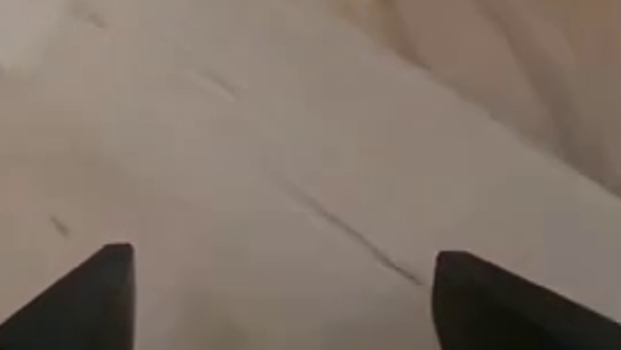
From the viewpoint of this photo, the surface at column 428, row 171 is 12.7 cm away.
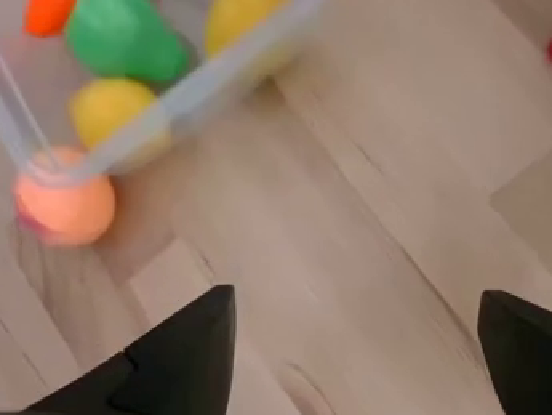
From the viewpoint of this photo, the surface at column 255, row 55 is 21.8 cm away.
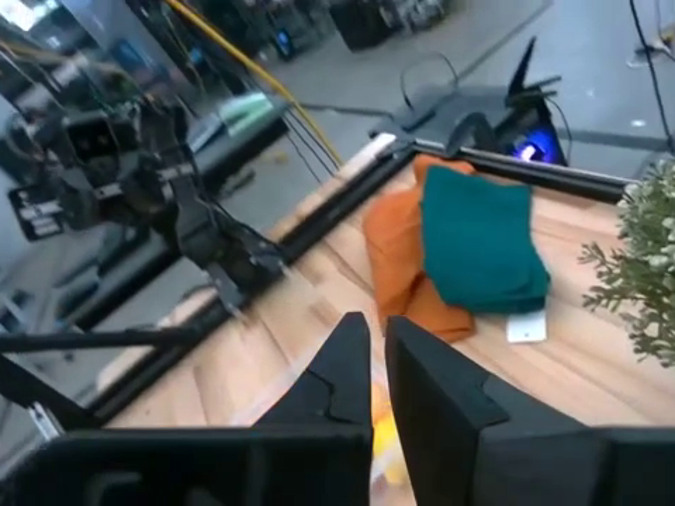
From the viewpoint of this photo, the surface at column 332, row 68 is 517.0 cm away.
